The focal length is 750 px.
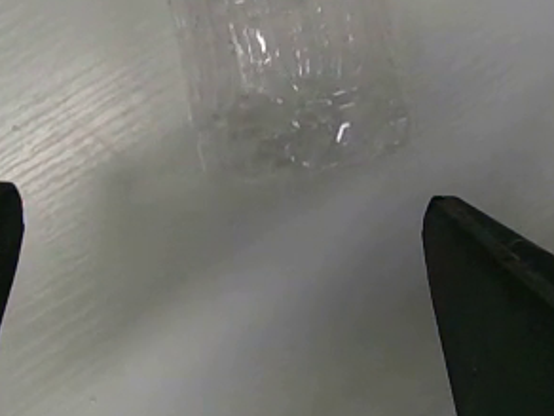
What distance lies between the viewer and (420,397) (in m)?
0.259

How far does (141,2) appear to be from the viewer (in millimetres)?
237

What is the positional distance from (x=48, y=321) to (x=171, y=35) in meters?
0.101

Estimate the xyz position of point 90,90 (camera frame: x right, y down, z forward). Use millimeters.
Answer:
(-61, -38, 238)

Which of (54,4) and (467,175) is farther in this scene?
(467,175)

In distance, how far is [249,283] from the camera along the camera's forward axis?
249 mm

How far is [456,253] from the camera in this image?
0.425 ft

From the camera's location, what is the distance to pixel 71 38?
0.235 m

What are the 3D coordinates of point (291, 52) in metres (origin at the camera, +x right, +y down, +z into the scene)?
(0.005, -0.052, 0.243)

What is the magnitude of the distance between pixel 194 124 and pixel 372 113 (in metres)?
0.059

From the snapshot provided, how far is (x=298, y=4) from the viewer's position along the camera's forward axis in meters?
0.242

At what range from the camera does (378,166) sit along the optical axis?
0.250m

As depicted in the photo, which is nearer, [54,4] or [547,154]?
[54,4]

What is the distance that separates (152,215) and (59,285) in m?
0.037

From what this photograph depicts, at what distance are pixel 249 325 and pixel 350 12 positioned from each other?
10.9 cm

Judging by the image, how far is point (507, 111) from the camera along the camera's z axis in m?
0.253

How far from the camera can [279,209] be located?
0.248 metres

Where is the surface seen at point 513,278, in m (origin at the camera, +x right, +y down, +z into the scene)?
(0.031, 0.009, 0.102)

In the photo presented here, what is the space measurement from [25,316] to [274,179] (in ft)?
0.301

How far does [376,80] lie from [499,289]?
15.1cm
